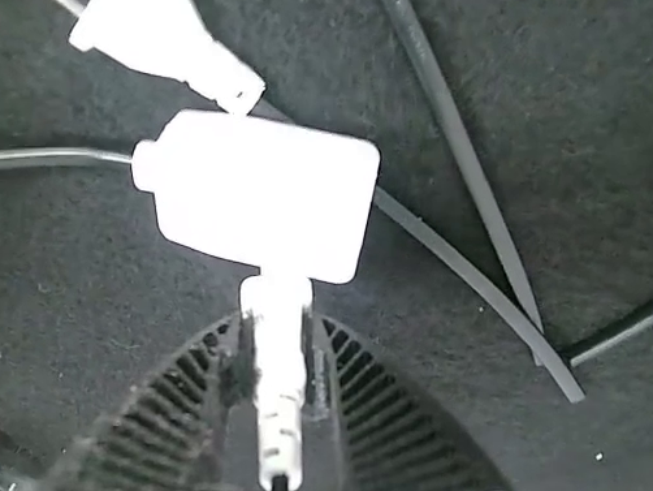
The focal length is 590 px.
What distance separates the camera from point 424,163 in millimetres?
143

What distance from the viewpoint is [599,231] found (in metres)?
0.151

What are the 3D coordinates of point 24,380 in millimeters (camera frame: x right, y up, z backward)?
(-105, -47, -202)

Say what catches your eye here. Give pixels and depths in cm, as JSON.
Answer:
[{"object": "white socket", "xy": [254, 206], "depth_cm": 13.1}]

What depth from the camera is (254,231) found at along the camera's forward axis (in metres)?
0.133

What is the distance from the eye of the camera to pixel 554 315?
16.8 centimetres

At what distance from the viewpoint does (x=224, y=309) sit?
0.576 feet

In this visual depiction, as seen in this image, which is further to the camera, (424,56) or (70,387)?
(70,387)

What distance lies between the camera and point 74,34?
12.4 centimetres

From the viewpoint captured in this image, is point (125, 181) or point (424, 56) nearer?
point (424, 56)

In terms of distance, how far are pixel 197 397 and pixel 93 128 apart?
77 mm

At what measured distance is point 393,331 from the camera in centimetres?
17.6

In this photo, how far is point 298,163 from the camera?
5.09 inches

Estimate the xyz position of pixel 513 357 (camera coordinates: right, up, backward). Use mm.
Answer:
(56, -33, -178)

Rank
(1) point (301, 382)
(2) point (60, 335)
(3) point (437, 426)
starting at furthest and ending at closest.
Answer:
(2) point (60, 335) → (1) point (301, 382) → (3) point (437, 426)
